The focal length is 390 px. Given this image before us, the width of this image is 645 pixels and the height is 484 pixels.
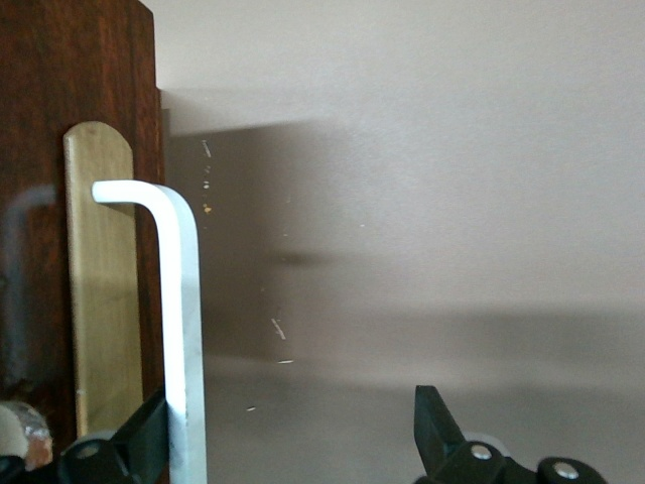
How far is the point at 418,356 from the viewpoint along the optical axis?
0.847ft

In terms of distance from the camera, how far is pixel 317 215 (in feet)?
0.886

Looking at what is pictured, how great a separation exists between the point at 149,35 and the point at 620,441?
1.116 feet

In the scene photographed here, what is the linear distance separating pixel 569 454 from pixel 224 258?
0.853 feet

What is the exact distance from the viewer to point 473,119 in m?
0.242

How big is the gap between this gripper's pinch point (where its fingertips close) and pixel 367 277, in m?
0.114

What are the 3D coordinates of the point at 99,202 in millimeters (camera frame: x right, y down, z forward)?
(-85, -17, 146)

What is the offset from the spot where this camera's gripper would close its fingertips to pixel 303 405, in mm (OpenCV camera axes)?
(-5, 52, 115)

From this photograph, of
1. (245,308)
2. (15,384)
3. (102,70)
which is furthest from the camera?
(245,308)

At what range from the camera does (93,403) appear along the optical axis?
0.140 metres

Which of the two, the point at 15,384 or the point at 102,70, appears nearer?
the point at 15,384

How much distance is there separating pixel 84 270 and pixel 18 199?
3.1cm

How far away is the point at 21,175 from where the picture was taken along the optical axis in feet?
0.418

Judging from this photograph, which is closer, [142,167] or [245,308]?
[142,167]

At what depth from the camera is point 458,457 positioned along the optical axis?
10.2cm

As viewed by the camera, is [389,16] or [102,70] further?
[389,16]

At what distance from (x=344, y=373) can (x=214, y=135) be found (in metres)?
0.195

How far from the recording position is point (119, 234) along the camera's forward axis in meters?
0.156

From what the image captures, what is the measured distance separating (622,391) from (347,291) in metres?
0.175

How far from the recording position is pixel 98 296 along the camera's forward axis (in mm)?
145

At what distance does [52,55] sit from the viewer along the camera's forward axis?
13.9 cm

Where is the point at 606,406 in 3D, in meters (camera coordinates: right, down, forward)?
(0.168, 0.096, 0.232)

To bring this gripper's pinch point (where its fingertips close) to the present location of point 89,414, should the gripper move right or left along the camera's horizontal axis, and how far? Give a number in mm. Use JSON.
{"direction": "left", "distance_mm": 75}

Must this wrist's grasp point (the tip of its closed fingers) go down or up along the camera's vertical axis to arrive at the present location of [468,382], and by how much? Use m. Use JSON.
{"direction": "down", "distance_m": 0.026}

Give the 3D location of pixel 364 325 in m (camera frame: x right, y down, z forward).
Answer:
(0.026, 0.054, 0.266)

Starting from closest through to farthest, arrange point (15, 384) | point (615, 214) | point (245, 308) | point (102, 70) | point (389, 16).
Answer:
1. point (15, 384)
2. point (102, 70)
3. point (615, 214)
4. point (389, 16)
5. point (245, 308)

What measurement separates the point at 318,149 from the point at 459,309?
140 mm
